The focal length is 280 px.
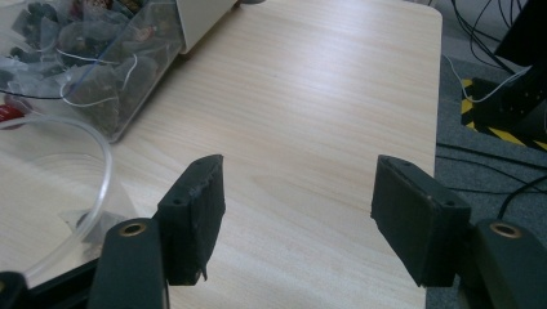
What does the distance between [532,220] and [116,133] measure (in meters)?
1.275

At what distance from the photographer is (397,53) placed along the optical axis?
0.313 meters

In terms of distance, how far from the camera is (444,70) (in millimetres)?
1397

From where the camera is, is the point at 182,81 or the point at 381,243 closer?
the point at 381,243

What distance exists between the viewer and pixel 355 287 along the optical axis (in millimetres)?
171

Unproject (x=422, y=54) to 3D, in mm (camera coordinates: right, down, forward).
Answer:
(169, -113, 315)

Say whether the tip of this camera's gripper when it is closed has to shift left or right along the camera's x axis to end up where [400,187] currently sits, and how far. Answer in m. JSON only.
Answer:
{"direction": "right", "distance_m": 0.029}

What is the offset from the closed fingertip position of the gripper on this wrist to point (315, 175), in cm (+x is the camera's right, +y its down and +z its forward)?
(2.4, 1.0, 10.3)

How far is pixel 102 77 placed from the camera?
18.9 centimetres

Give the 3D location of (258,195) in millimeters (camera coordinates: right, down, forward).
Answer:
(-10, 30, 204)

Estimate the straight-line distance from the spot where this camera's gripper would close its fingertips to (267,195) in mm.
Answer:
95

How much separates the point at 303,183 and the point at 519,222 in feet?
3.686

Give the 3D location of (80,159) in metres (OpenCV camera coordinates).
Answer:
(-0.148, 0.004, 0.214)

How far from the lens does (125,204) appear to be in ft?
0.637

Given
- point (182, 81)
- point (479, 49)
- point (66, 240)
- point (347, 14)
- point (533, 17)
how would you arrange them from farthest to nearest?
point (479, 49)
point (533, 17)
point (347, 14)
point (182, 81)
point (66, 240)

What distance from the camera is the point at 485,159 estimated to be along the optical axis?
3.598 feet

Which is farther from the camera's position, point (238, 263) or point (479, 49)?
point (479, 49)

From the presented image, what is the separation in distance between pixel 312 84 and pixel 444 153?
1.049 m

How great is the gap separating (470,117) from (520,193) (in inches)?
14.50

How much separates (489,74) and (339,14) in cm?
148.7

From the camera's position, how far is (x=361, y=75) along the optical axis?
28.7cm

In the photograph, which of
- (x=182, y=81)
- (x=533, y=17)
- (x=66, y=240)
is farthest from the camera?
(x=533, y=17)

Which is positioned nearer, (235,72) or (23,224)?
(23,224)

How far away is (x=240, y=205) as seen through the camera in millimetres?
198

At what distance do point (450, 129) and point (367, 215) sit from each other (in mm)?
1204

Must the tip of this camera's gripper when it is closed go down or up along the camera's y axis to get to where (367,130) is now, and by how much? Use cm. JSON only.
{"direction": "up", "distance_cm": 2.7}

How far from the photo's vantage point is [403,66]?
0.985 ft
